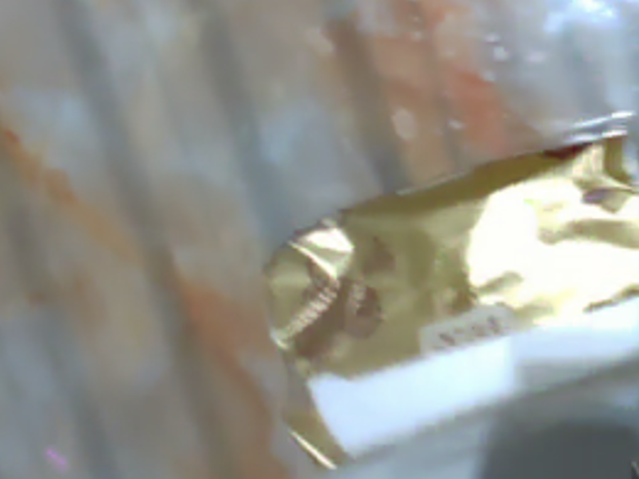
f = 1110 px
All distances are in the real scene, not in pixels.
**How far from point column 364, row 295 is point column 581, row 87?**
~98mm

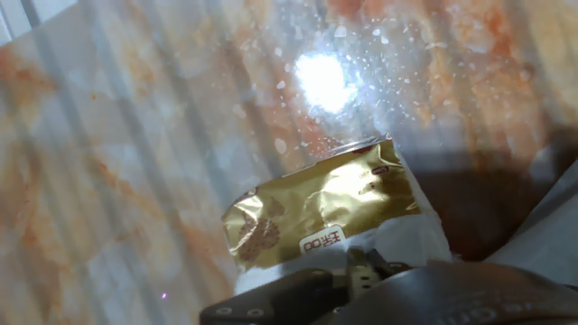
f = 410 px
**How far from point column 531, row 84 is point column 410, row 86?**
~75mm

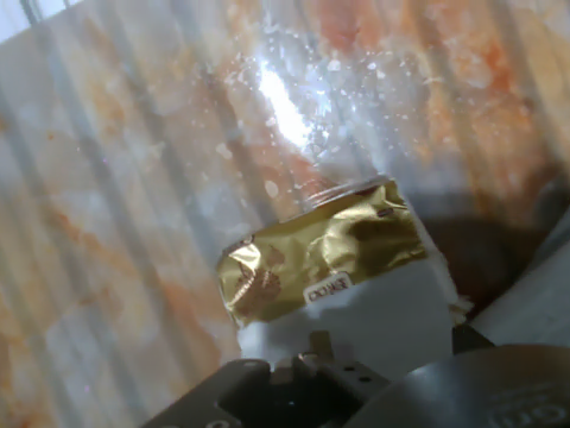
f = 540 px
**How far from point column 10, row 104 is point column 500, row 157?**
~318mm

